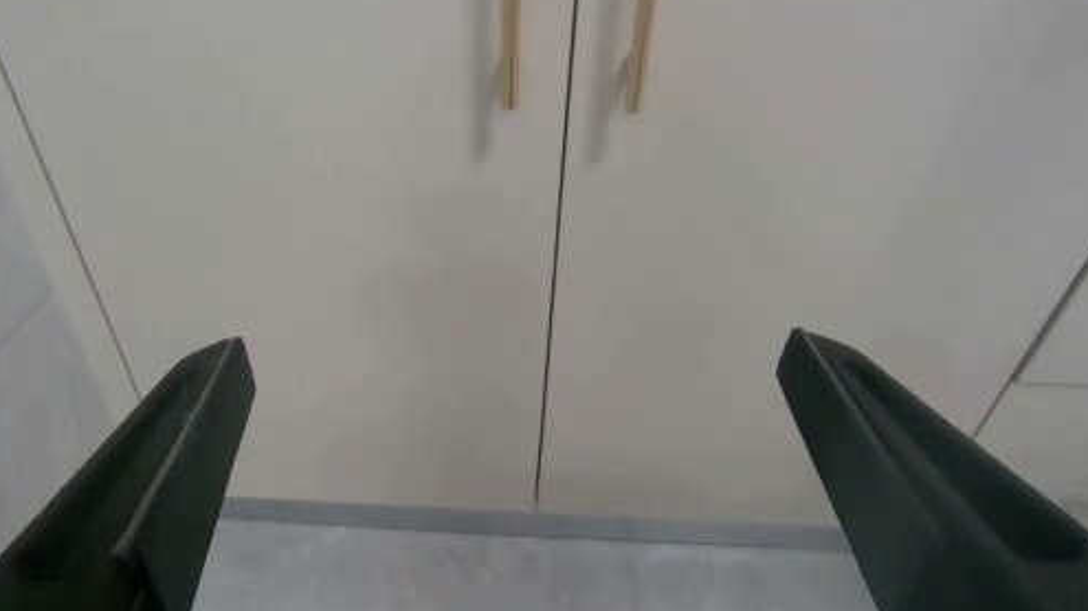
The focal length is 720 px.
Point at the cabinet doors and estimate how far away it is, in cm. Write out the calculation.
Position in the image: (755, 207)
Edge pixels: (561, 256), (1084, 256)
Span in pixels = 1084 − 561 = 523 px
True span ≈ 40.0 cm
Distance from the camera = focal length × true span ÷ span in pixels = 720 × 40.0 ÷ 523 = 55.1 cm
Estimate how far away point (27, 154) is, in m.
0.512
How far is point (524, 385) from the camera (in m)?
0.653
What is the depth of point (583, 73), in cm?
47.1
